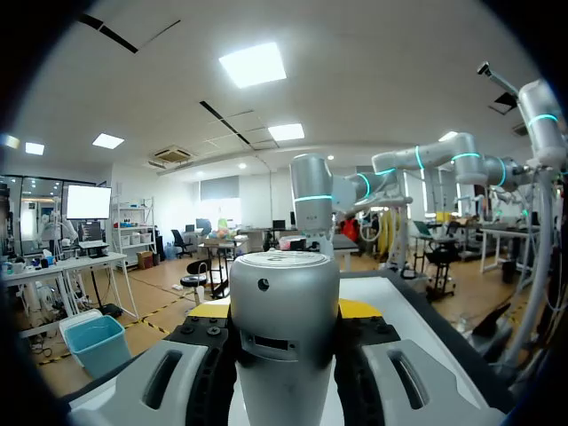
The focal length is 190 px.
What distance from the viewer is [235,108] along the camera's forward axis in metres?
2.31

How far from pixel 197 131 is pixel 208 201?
9.365 ft

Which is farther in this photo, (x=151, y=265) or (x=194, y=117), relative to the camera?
(x=151, y=265)

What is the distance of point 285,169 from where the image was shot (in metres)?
4.99

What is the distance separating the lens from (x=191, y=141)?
313.2 centimetres

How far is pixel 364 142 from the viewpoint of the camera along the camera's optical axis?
366.8 cm

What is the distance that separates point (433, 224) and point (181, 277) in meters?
5.54

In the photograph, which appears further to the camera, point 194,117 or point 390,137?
point 390,137

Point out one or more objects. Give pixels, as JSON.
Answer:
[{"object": "probe", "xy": [286, 337]}]

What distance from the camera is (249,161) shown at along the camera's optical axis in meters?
4.57

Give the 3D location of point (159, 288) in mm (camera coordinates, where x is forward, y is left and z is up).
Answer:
(2322, 2050, -1100)

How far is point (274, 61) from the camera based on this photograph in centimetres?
138.9

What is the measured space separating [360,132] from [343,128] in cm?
42.2

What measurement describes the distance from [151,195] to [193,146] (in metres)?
2.12

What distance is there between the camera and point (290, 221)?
194.53 inches

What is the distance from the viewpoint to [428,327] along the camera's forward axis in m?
0.29

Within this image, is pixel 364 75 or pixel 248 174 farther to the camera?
pixel 248 174

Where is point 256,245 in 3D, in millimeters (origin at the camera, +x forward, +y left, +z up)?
(5075, 863, -707)
